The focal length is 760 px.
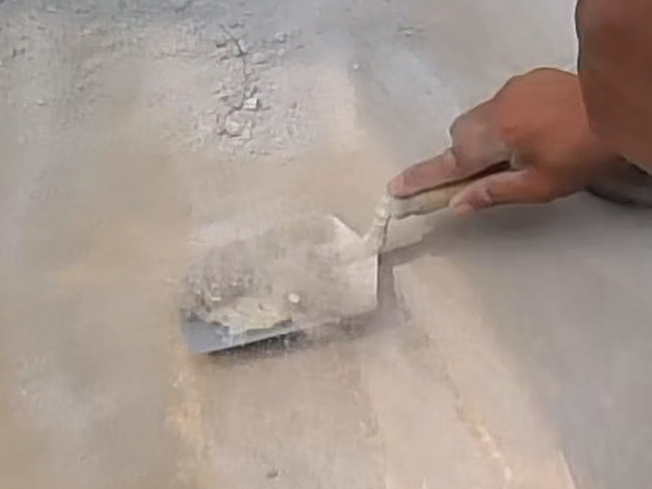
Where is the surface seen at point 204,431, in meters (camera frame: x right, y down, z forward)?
(-0.079, 0.121, 0.502)

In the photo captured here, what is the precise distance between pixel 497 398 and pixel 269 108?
28.9 cm

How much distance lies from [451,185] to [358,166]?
12.0 cm

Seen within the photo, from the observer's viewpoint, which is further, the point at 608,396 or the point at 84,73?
the point at 84,73

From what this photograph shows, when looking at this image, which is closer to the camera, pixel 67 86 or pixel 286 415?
pixel 286 415

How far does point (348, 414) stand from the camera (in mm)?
514

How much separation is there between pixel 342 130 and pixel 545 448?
0.929ft

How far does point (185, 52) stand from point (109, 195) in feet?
0.509

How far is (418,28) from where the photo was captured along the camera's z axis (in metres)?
0.684

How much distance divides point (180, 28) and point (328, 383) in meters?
0.346

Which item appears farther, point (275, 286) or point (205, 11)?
point (205, 11)

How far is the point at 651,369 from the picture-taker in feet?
1.767

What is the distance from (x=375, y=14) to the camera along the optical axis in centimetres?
68.6

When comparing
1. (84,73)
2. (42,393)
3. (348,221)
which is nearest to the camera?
(42,393)

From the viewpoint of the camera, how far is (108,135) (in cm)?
60.2

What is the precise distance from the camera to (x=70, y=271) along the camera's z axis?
1.805 feet

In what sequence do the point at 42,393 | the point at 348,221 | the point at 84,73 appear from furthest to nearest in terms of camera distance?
1. the point at 84,73
2. the point at 348,221
3. the point at 42,393

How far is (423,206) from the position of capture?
51.2cm

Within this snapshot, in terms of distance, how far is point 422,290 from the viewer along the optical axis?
55.8 centimetres

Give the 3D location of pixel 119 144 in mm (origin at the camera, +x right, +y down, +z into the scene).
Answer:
(-165, -80, 598)

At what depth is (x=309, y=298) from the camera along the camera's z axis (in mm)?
510

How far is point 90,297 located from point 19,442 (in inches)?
4.17

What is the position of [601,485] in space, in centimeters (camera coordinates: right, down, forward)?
(17.7, 15.4, 50.5)
